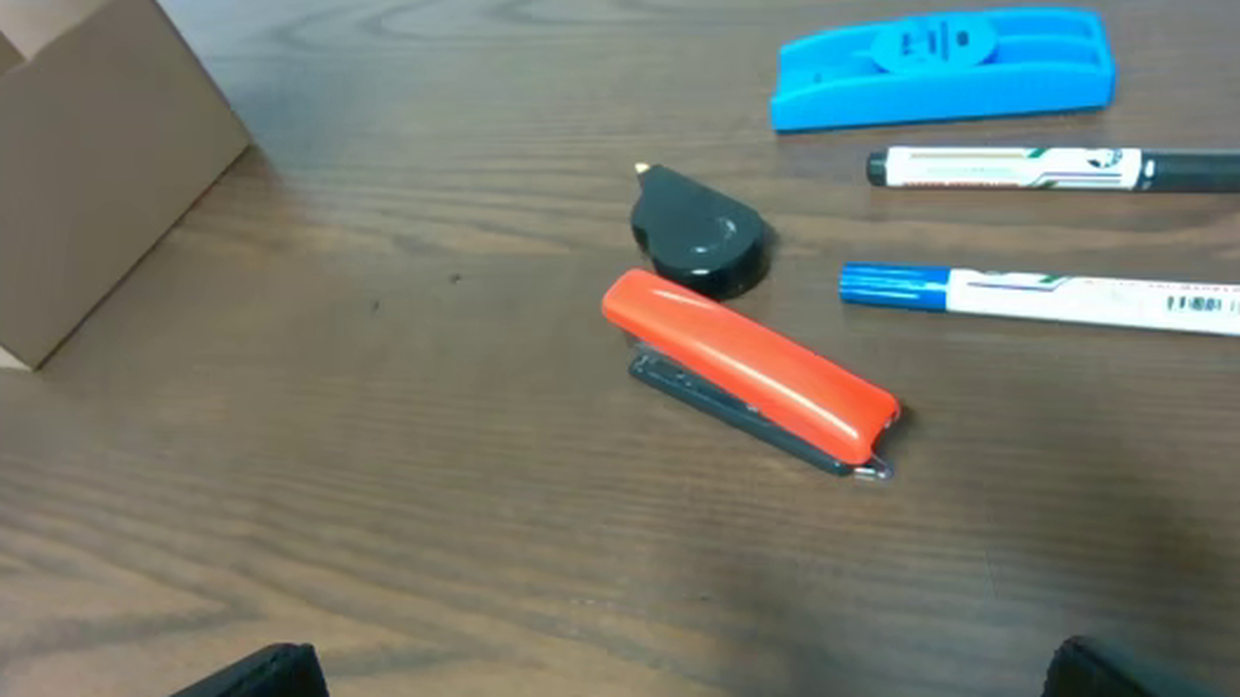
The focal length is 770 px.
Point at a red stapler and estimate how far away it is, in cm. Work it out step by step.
Location: (716, 361)
Endpoints: (603, 304), (873, 439)
Apparent size = sqrt((873 - 603)^2 + (439 - 304)^2) = 302 px
Real size: about 9.9 cm
Depth = focal length * real size / apparent size = 770 * 9.9 / 302 = 25.2 cm
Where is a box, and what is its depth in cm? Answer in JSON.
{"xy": [88, 130], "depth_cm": 37.5}
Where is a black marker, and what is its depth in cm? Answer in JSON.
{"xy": [1123, 170], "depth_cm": 28.4}
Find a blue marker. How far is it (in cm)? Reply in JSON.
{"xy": [1156, 304], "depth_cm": 24.2}
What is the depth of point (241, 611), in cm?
25.8
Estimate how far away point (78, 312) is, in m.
0.385
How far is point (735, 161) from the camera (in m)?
0.358
